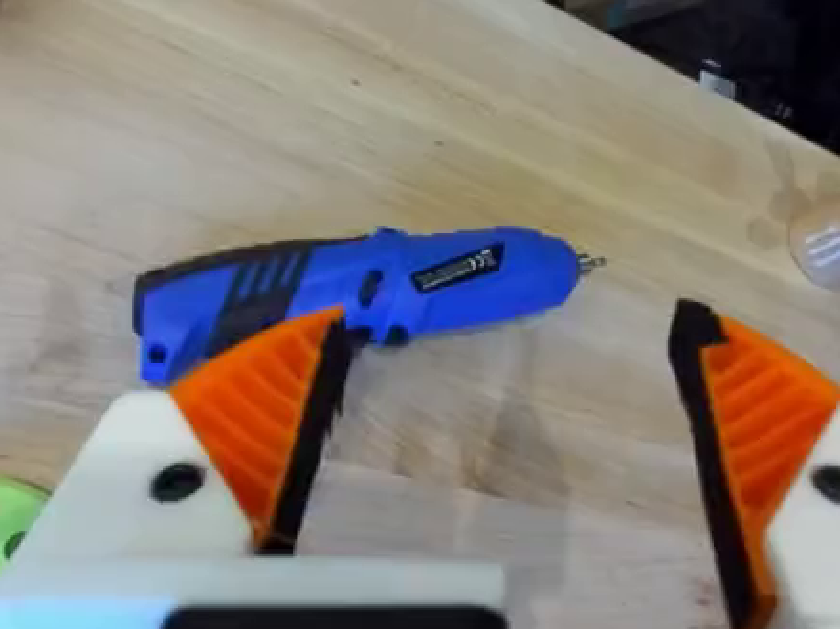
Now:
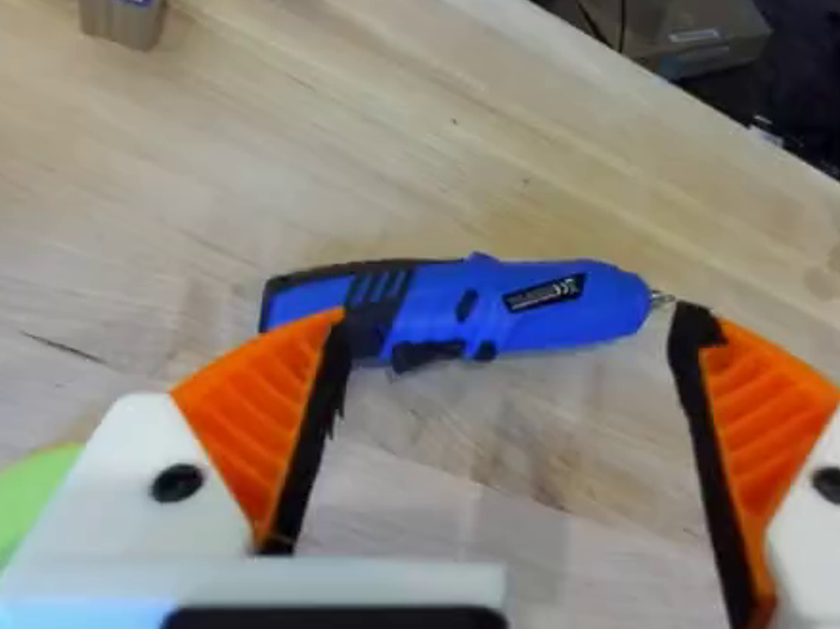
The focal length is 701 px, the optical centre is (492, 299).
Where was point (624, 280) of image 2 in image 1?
[549, 246]
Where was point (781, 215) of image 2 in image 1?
[719, 163]
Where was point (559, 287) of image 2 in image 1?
[475, 261]
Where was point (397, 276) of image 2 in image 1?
[289, 260]
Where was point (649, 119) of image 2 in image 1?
[574, 69]
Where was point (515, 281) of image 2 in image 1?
[425, 258]
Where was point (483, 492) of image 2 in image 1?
[407, 485]
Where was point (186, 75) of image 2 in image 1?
[35, 46]
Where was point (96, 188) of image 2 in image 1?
out of view
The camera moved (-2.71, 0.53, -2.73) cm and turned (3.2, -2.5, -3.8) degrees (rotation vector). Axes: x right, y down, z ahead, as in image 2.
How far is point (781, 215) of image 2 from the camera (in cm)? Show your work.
Same point in image 1: (719, 163)
Lens distortion: small
With the camera's turn undone = (719, 163) rotated by (-3.2, 2.5, 3.8) degrees = (758, 218)
Parallax in x = 758 - 781 = -23 px
Pixels from centre = 758 - 492 = 266 px
Depth = (focal length * move right - pixels from centre * move ahead) / parallax = (701 * (-2.71) - 266 * (-2.73)) / (-23) = (-1899.71 - (-726.18)) / (-23) = -1173.53 / (-23) = 51.0 cm
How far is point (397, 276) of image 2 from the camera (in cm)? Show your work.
Same point in image 1: (289, 260)
Lens distortion: small
With the camera's turn undone = (289, 260) rotated by (-3.2, 2.5, 3.8) degrees = (324, 287)
Parallax in x = 324 - 397 = -73 px
Pixels from centre = 324 - 492 = -168 px
Depth = (focal length * move right - pixels from centre * move ahead) / parallax = (701 * (-2.71) - (-168) * (-2.73)) / (-73) = (-1899.71 - 458.64) / (-73) = -2358.35 / (-73) = 32.3 cm
